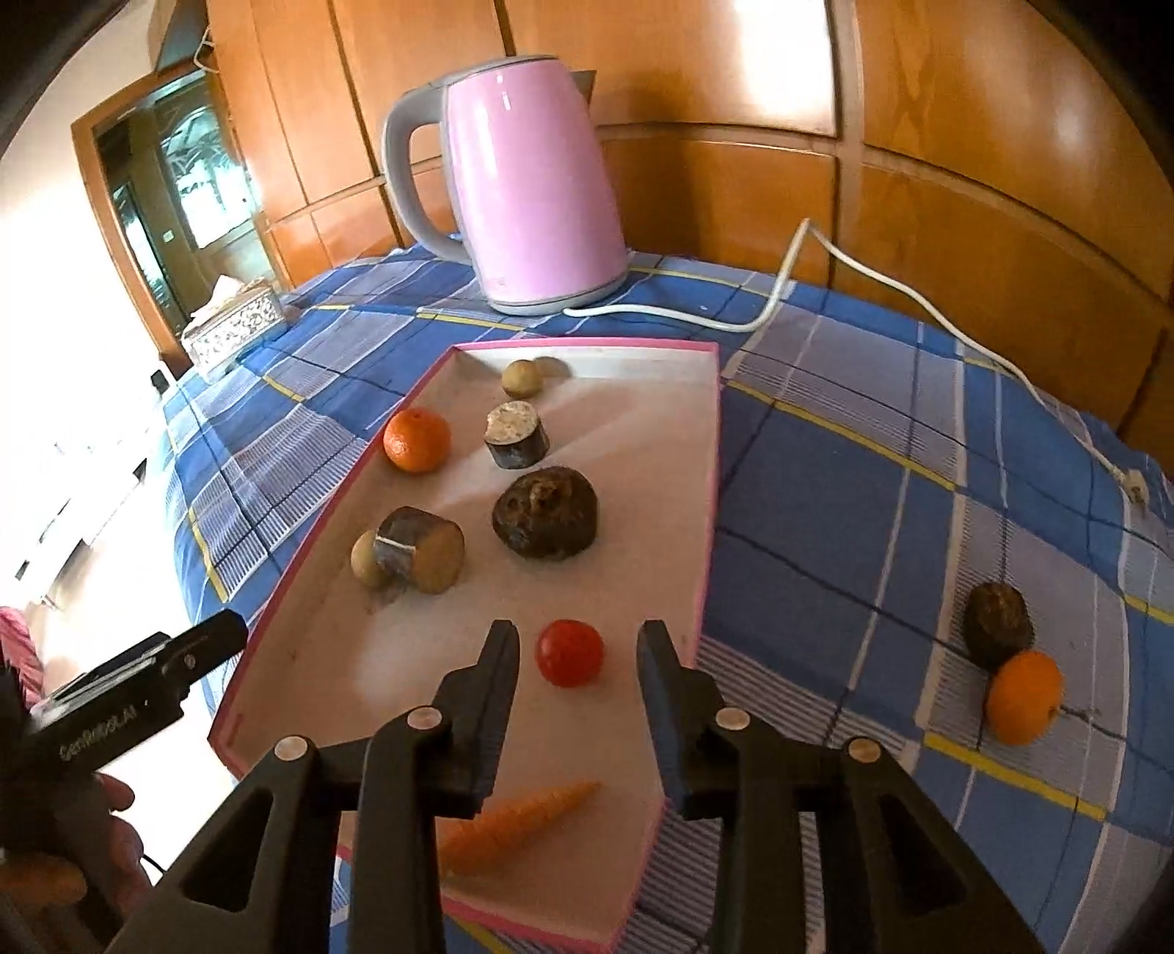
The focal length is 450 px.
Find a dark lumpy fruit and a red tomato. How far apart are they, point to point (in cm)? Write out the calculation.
Dark lumpy fruit: at (545, 512), depth ~ 19.2 cm
Red tomato: at (571, 652), depth ~ 15.2 cm
Offset across the image ~ 5.0 cm
Depth offset = 19.2 - 15.2 = 4.0 cm
Total distance = sqrt(offset across the image**2 + depth offset**2) = sqrt(5.0**2 + 4.0**2) = 6.4 cm
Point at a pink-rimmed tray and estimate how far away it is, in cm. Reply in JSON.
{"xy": [710, 470], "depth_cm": 19.0}
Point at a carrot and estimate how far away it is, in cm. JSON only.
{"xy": [514, 815], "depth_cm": 12.4}
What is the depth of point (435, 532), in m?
0.186
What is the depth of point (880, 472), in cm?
21.7
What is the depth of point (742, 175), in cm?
33.5
